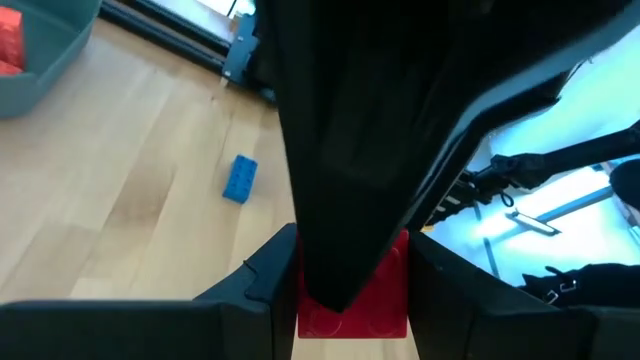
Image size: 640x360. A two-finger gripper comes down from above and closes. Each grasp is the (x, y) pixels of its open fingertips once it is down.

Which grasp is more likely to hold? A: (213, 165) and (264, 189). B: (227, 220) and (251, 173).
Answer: A

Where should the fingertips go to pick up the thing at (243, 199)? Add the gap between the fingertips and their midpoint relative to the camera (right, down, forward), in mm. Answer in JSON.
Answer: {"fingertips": [[220, 173], [255, 188]], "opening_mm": 54, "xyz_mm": [-120, -3, 460]}

